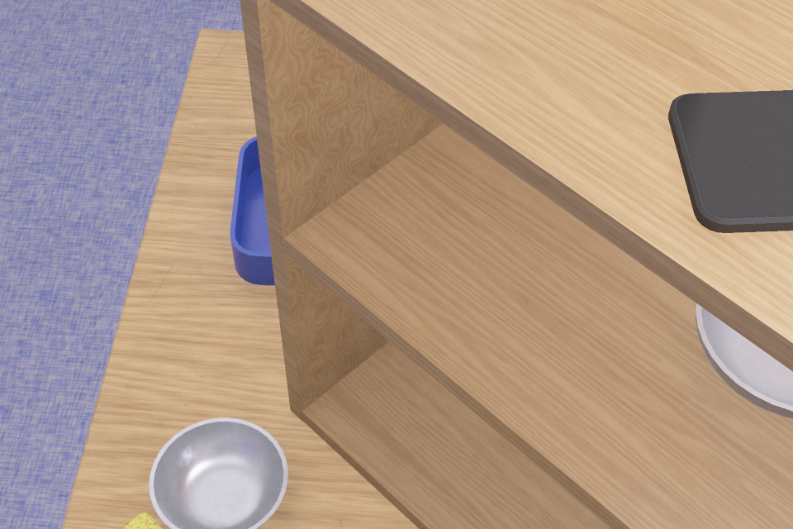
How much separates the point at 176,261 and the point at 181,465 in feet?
0.642

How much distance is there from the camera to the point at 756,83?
0.509m

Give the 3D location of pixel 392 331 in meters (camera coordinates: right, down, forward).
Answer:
(-0.002, 0.038, 0.671)

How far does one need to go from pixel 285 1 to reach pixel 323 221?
0.636 feet

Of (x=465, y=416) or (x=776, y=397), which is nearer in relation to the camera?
(x=776, y=397)

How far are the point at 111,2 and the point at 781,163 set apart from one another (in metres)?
1.865

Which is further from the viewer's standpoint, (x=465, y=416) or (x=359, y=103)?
(x=465, y=416)

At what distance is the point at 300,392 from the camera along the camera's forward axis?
33.32 inches

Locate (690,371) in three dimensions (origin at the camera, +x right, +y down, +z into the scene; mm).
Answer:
(162, 59, 654)

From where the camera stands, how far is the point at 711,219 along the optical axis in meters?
0.452

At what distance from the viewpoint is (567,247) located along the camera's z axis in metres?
0.708

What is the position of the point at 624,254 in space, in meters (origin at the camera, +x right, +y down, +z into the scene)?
(0.135, -0.006, 0.705)

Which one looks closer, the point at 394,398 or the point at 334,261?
the point at 334,261

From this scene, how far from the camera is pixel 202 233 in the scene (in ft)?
3.242

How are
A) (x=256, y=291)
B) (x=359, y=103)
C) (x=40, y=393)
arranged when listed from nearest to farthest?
(x=359, y=103)
(x=256, y=291)
(x=40, y=393)

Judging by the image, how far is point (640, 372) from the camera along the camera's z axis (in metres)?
0.654

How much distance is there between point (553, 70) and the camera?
513 millimetres

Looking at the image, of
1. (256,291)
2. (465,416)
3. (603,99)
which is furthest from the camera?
(256,291)

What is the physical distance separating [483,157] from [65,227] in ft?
3.977

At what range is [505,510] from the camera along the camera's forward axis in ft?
2.688

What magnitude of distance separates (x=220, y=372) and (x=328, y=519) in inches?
5.87

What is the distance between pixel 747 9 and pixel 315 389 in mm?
441

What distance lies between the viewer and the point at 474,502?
823 millimetres
